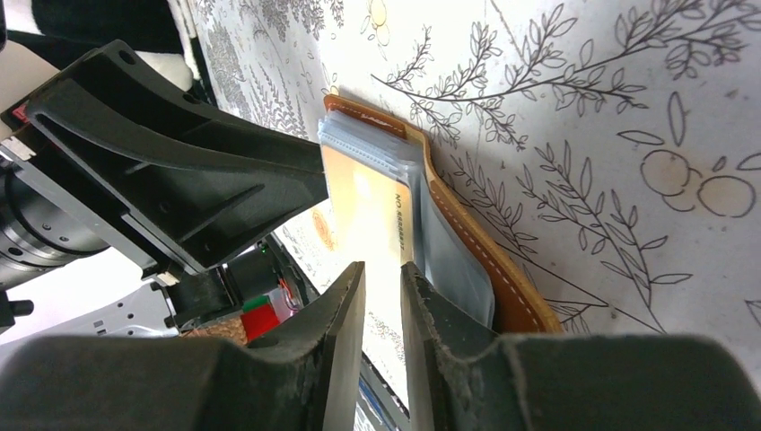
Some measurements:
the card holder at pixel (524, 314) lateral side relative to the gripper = Right.
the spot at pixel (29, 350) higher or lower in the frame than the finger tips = Lower.
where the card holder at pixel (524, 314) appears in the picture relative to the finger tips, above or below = Below.
